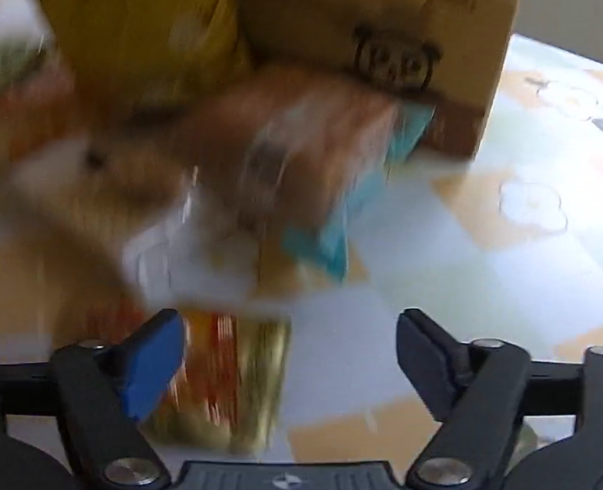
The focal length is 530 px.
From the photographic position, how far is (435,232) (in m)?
0.25

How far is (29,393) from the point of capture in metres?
0.08

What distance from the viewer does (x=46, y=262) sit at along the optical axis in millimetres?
217

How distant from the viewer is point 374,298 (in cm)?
21.8

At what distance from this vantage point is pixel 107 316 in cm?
19.7

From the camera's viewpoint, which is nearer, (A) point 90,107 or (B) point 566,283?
(B) point 566,283

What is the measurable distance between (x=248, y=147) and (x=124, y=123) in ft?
0.28

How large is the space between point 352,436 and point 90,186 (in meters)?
0.15

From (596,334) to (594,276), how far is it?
0.114 feet

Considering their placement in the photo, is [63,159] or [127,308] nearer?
[127,308]

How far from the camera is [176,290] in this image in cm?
21.4

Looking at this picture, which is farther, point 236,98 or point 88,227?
point 236,98

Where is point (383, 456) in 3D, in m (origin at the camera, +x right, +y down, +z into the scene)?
(0.028, 0.072, 0.170)

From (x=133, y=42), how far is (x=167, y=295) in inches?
4.36

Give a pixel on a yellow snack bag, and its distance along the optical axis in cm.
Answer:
[142,18], 20.4 cm

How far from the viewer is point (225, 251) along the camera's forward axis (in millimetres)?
230

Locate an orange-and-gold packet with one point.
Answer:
(227, 380)

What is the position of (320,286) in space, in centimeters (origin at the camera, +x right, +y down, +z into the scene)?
(0.8, 1.7, 22.0)

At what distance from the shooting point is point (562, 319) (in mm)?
211
